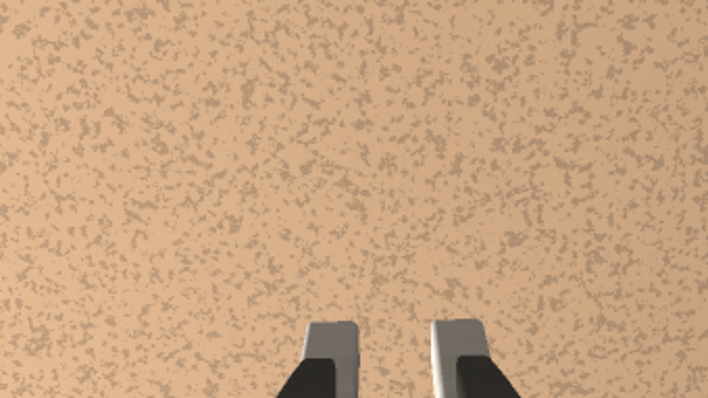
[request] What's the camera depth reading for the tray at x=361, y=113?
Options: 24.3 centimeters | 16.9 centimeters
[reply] 16.9 centimeters
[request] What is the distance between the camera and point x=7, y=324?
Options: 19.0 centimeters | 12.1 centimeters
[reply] 19.0 centimeters
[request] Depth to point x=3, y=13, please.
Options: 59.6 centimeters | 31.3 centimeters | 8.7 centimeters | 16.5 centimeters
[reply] 16.5 centimeters
